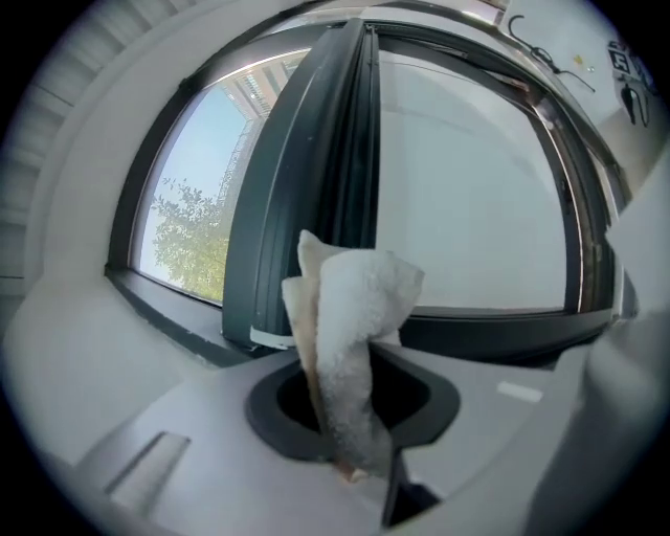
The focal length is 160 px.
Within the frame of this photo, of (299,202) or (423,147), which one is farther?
(423,147)

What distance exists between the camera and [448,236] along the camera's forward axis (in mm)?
212

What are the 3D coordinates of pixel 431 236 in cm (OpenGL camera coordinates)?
(13.5, 4.1, -21.3)

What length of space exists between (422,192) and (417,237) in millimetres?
74

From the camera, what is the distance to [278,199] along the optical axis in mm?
118

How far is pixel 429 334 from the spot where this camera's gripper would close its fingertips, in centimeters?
7.5

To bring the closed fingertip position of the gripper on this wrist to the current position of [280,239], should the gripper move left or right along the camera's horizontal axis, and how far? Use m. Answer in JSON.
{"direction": "left", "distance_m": 0.054}

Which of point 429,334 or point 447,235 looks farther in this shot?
point 447,235

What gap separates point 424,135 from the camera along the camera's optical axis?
0.220 metres

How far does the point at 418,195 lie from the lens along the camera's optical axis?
215 millimetres

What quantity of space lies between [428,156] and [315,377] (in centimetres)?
32.6

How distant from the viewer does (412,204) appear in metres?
0.215

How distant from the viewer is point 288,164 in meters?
0.121

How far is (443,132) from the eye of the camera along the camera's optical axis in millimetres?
221

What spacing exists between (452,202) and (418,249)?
106 millimetres

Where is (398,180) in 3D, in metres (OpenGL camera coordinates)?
(0.088, 0.127, -0.216)

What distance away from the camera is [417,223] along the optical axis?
0.214 meters

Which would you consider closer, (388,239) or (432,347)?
(432,347)

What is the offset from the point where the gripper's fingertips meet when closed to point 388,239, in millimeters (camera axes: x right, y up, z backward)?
(59, 87, -99)

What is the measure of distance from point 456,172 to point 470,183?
33 mm

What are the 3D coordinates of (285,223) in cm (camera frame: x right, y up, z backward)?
(-4.2, 3.1, -11.7)

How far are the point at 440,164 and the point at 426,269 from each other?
0.608 feet

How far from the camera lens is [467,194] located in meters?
0.216

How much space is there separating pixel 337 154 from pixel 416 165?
15.9 cm
